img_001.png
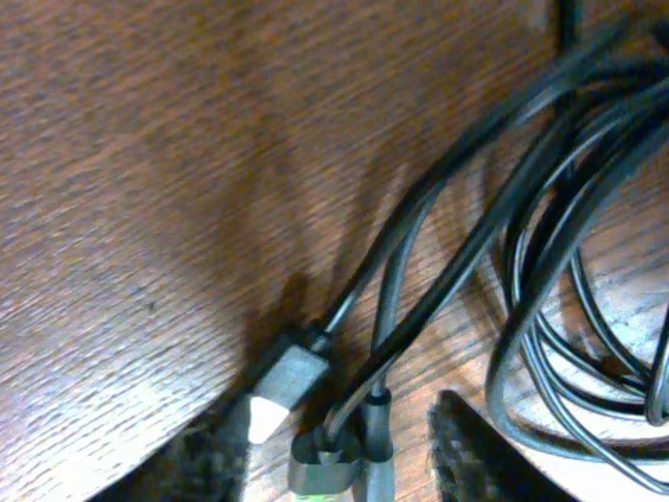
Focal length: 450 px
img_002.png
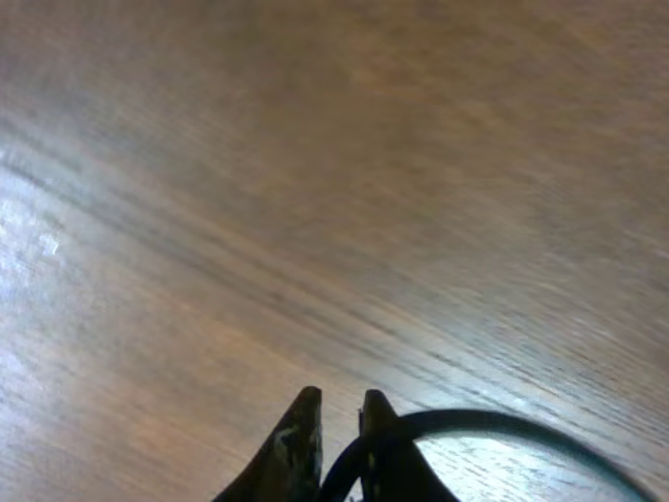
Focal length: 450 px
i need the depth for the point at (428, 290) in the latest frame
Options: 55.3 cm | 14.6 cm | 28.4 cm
14.6 cm
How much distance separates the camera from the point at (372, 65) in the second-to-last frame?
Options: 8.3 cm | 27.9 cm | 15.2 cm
8.3 cm
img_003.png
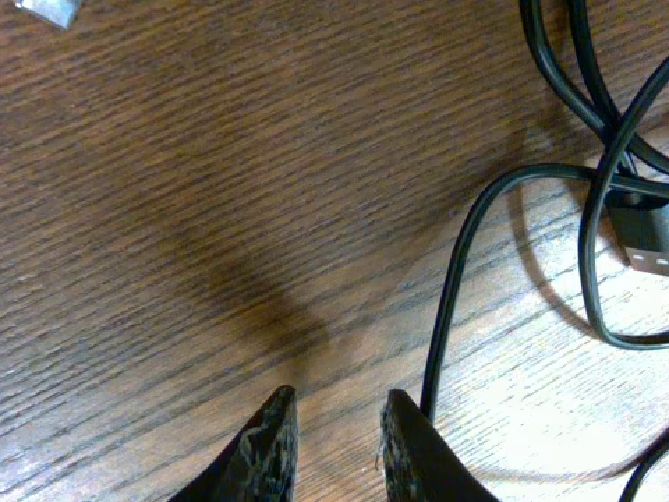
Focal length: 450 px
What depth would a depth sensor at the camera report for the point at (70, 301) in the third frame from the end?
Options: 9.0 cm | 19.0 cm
9.0 cm
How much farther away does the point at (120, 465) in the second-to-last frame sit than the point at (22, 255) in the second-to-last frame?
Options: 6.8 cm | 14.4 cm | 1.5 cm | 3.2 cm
3.2 cm
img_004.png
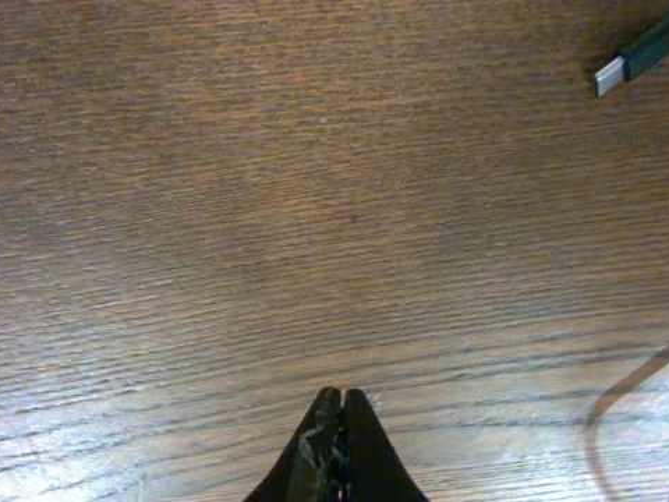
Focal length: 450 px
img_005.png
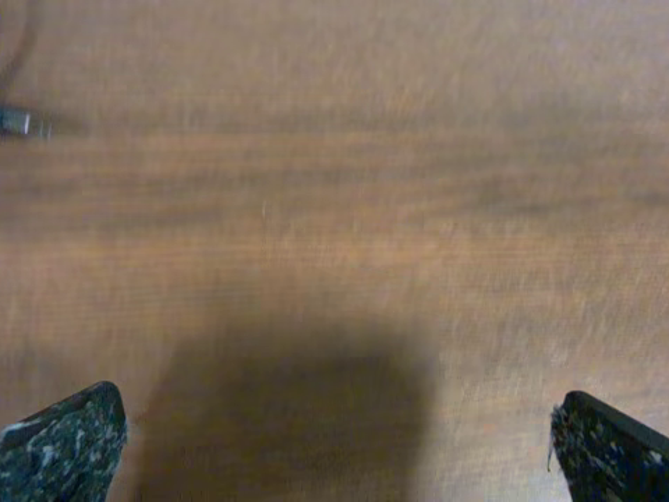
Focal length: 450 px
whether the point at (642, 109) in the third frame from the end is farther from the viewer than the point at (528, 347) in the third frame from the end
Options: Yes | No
No
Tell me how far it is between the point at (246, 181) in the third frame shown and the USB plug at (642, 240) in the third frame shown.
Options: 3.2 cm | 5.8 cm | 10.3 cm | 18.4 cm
10.3 cm
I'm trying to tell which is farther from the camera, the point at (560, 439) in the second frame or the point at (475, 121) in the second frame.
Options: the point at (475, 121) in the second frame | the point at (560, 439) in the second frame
the point at (560, 439) in the second frame
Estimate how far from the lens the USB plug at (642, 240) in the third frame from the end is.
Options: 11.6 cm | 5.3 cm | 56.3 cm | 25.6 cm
11.6 cm
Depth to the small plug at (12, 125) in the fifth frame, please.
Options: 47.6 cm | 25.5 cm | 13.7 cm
13.7 cm
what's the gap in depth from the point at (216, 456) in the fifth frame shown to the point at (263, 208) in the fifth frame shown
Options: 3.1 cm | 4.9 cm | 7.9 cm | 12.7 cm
3.1 cm
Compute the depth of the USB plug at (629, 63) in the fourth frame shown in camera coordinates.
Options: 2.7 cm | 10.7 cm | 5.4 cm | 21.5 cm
10.7 cm
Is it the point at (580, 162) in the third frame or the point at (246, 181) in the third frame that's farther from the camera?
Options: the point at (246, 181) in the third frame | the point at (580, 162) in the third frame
the point at (580, 162) in the third frame
